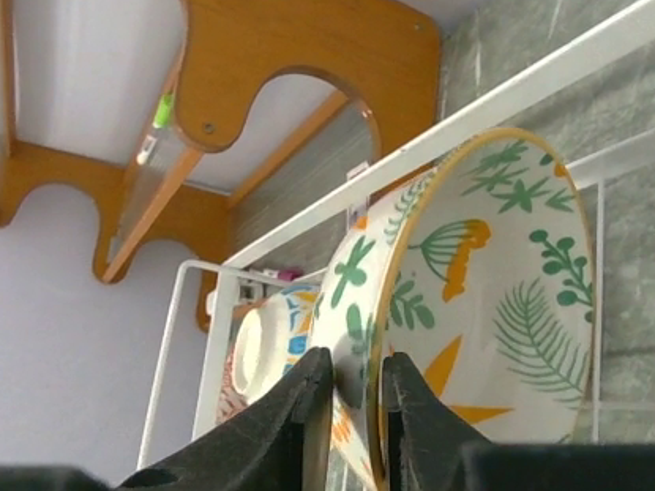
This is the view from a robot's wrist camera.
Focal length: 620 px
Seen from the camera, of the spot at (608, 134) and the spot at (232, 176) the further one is the spot at (232, 176).
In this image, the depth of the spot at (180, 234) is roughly 33.0 inches.
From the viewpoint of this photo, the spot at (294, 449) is 3.4 inches away.
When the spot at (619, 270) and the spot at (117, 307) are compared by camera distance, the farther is the spot at (117, 307).
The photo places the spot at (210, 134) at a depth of 14.5 inches.
